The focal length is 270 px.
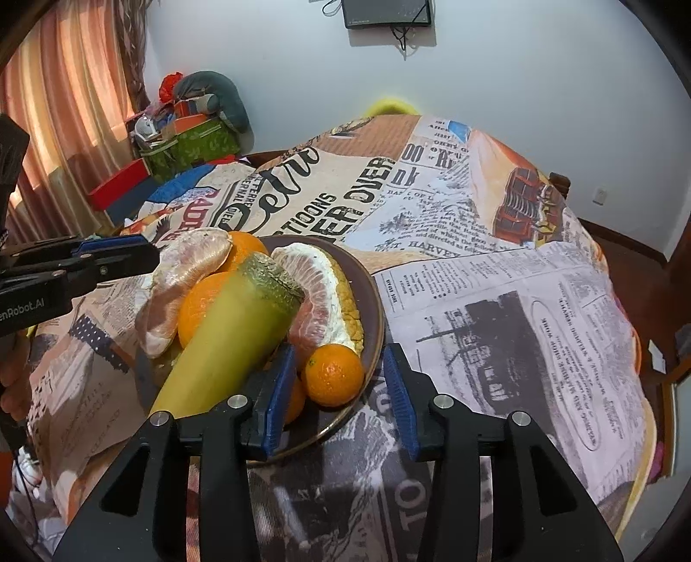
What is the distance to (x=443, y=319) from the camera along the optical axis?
0.17 m

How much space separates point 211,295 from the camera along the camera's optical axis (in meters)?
0.14

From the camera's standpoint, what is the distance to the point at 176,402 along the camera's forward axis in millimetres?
95

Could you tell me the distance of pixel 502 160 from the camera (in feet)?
1.23

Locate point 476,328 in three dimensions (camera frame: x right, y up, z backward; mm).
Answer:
(96, -29, -166)

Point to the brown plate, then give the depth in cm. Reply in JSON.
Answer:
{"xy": [367, 294], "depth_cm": 17.7}

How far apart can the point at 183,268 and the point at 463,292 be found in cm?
20.3

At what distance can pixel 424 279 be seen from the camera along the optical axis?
0.649ft

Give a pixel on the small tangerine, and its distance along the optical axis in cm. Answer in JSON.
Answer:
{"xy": [334, 374], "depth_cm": 12.6}

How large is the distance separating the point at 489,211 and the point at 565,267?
11.6cm

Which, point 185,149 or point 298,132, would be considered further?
point 298,132

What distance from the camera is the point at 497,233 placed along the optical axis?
247 mm

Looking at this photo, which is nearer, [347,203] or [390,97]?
[347,203]

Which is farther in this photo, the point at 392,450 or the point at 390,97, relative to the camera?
the point at 390,97

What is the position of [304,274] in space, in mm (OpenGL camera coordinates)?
(-23, 9, -188)

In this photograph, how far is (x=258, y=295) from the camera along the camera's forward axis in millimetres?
106

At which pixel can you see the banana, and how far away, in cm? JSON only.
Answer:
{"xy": [233, 337], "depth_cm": 10.3}

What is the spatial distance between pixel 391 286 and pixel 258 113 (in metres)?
1.63

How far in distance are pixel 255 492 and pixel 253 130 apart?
1.79 meters

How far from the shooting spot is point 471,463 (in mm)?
52
